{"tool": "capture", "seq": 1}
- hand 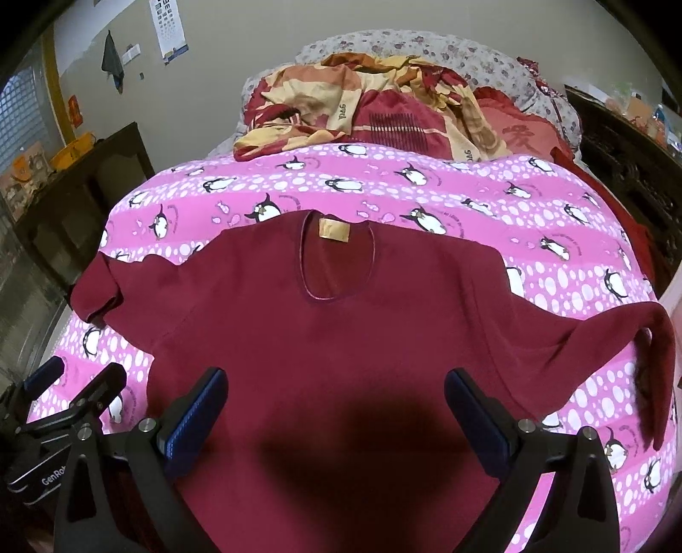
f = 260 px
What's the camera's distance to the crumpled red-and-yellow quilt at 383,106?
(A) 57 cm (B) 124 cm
A
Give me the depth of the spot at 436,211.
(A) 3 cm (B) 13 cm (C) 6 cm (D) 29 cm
D
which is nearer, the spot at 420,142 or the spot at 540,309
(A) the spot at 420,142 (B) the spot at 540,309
B
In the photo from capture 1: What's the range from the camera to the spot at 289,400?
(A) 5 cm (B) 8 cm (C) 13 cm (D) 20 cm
D
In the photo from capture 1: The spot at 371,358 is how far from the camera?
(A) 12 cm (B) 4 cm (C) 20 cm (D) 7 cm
C
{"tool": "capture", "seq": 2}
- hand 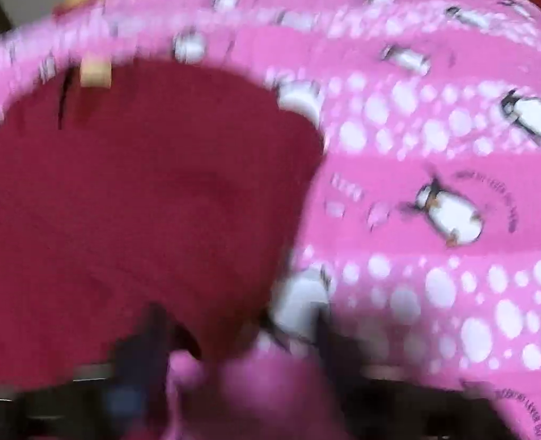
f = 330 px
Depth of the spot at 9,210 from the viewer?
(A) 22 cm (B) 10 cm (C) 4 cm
A
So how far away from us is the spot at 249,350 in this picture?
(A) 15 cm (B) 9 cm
A
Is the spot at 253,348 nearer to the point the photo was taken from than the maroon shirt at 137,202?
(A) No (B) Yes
B
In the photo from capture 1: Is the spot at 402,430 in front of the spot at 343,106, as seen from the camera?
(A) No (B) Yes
B
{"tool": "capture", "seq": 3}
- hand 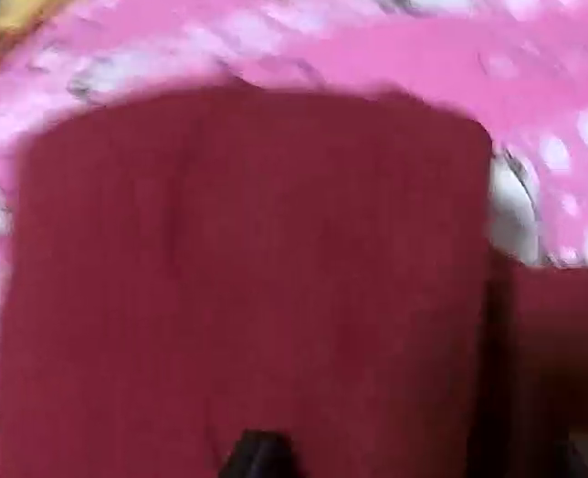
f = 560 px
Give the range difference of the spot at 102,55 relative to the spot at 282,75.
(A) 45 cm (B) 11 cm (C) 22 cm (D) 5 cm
B
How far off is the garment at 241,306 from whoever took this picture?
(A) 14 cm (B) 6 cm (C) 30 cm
A
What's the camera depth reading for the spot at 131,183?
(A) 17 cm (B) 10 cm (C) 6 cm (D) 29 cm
A
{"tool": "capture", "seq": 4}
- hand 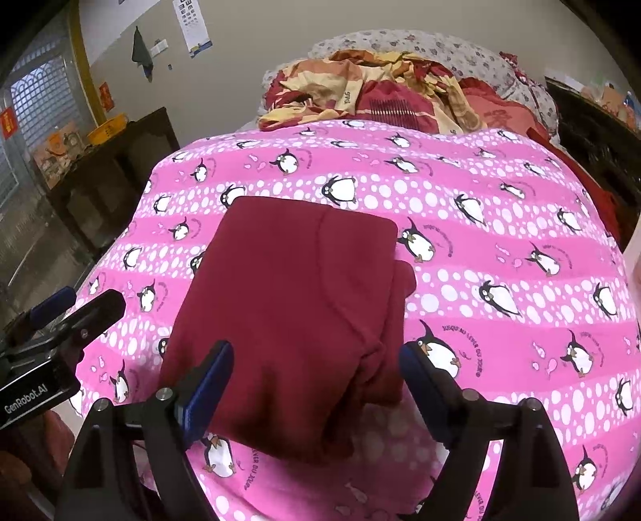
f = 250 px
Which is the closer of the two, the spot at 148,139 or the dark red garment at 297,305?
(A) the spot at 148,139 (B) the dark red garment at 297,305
B
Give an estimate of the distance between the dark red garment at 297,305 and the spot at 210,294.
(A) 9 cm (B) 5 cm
A
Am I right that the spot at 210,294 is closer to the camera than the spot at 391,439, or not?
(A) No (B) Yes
A
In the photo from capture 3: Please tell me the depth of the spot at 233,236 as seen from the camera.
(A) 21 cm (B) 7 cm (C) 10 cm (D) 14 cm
D
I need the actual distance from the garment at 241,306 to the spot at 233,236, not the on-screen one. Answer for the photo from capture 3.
2 cm.
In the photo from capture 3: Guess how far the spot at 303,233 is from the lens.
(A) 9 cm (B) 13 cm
B
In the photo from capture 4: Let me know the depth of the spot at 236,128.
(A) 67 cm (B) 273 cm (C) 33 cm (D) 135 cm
D
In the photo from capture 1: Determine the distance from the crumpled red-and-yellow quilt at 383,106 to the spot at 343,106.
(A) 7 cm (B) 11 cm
B
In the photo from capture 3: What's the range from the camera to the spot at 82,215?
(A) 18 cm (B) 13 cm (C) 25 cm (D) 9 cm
A
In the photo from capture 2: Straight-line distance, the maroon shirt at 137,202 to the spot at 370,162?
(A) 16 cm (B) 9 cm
A
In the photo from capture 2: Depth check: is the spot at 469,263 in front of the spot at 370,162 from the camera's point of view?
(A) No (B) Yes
B
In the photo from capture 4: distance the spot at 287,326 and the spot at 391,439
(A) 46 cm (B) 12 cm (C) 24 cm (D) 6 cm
B
